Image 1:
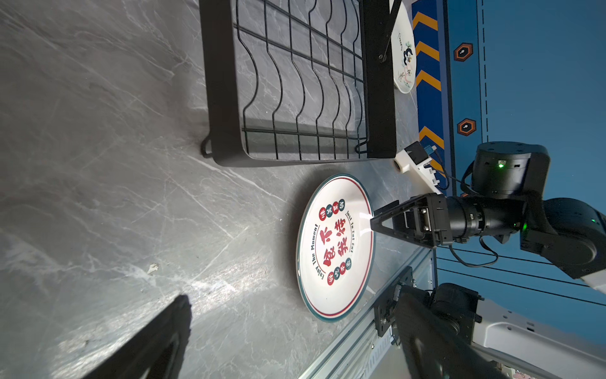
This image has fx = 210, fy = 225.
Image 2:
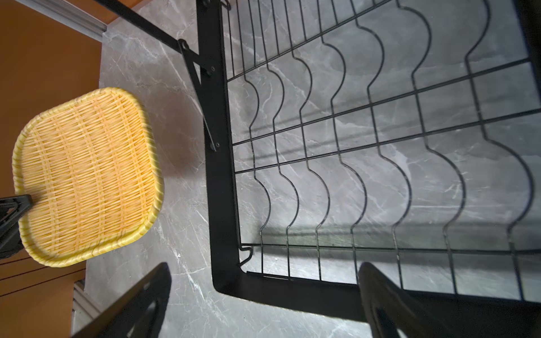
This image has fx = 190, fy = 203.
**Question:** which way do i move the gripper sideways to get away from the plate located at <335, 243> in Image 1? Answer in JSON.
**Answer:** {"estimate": "left"}

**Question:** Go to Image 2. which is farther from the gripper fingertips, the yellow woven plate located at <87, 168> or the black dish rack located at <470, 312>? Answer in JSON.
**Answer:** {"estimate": "yellow woven plate"}

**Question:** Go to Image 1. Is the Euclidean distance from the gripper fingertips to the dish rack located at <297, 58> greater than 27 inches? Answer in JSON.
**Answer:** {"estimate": false}

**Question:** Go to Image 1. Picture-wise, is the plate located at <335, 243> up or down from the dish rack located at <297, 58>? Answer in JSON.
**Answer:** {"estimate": "down"}

